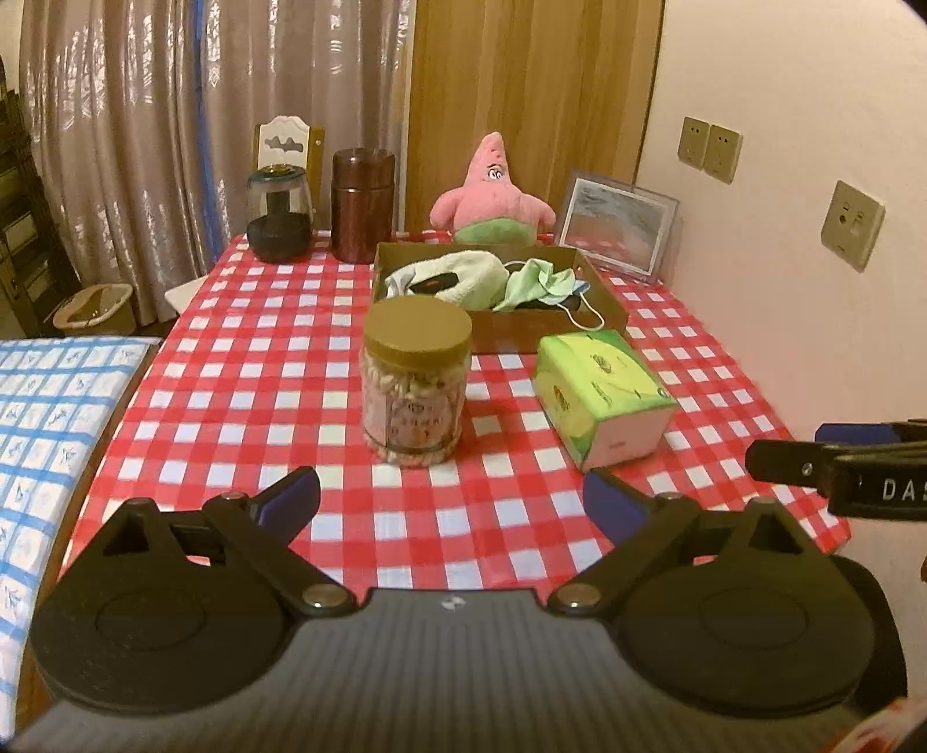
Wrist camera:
To centre the cardboard box at (609,409) in the next shot, should the wrist yaw left or right?
=> right
If the image is split into two equal columns numbered 0 and 1 from the right, which holds the cardboard box at (609,409), column 0 or column 1?
=> column 0
Starting at the camera, which would the arm touch after the shorter straight move, the gold lid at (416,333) or the pink starfish plush?
=> the gold lid
Suppose the lens is sharp at the distance of the pink starfish plush. Is the gold lid blurry from being behind the focus or in front of the focus?
=> in front of the focus
